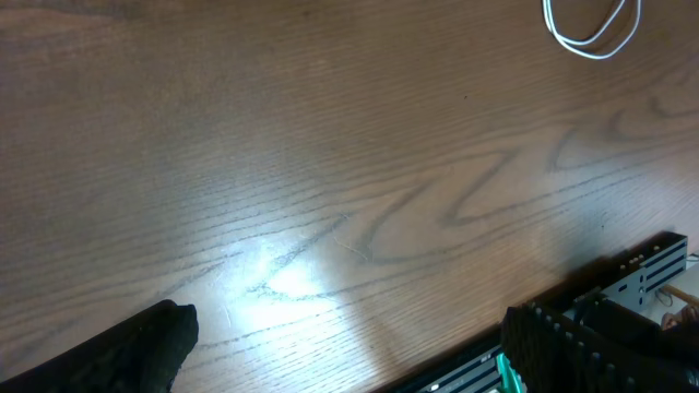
Prompt: Which lies at the greater depth: the point at (96, 36) or the point at (374, 366)?
Response: The point at (374, 366).

Prompt: the depth at the point at (411, 341) in centimeters?
Response: 37.6 cm.

Prompt: If I'm looking through this camera, how far away is the point at (239, 107) in centimeters?
Response: 26.3 cm.

Prompt: From where this photo was taken, how far away is the point at (185, 90) in centimeters?
Response: 24.7 cm.

Prompt: What's the z-distance of the point at (267, 225) from the camera in centimeters?
Response: 29.1 cm.

Prompt: Tell me the distance between the camera and the point at (641, 107). Use centimeters.
Response: 42.5 cm.

